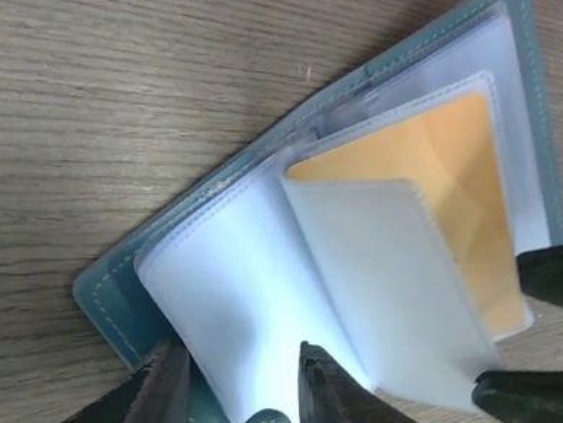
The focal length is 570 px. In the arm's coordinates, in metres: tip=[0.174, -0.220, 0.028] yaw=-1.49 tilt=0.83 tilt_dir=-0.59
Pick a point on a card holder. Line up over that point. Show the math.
Card holder: pixel (407, 73)
Spot straight below the gripper: (239, 356)
Gap right in the picture ≈ 0.053 m
Gap up in the picture ≈ 0.073 m
Picture right, in the arm's axes = (cos(yaw), sin(yaw)) = (cos(-1.49), sin(-1.49)) = (0.081, -0.997)
Picture up, in the arm's axes = (-sin(yaw), cos(yaw)) = (0.997, 0.081)
Move = gap right * picture right + gap up * picture up = 0.053 * (0.081, -0.997) + 0.073 * (0.997, 0.081) = (0.077, -0.047) m
New position = tip + move = (0.174, -0.220) + (0.077, -0.047) = (0.251, -0.267) m
Length of the move = sqrt(0.077^2 + (-0.047)^2) = 0.090 m
Lined up before the move (within 0.02 m)? 0.090 >= 0.02, so no
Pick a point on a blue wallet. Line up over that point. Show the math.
Blue wallet: pixel (478, 48)
Spot straight below the gripper: (239, 356)
Gap right in the picture ≈ 0.073 m
Gap up in the picture ≈ 0.080 m
Picture right, in the arm's axes = (cos(yaw), sin(yaw)) = (cos(-1.49), sin(-1.49)) = (0.081, -0.997)
Picture up, in the arm's axes = (-sin(yaw), cos(yaw)) = (0.997, 0.081)
Move = gap right * picture right + gap up * picture up = 0.073 * (0.081, -0.997) + 0.080 * (0.997, 0.081) = (0.086, -0.066) m
New position = tip + move = (0.174, -0.220) + (0.086, -0.066) = (0.260, -0.286) m
Length of the move = sqrt(0.086^2 + (-0.066)^2) = 0.108 m
Lined up before the move (within 0.02 m)? 0.108 >= 0.02, so no
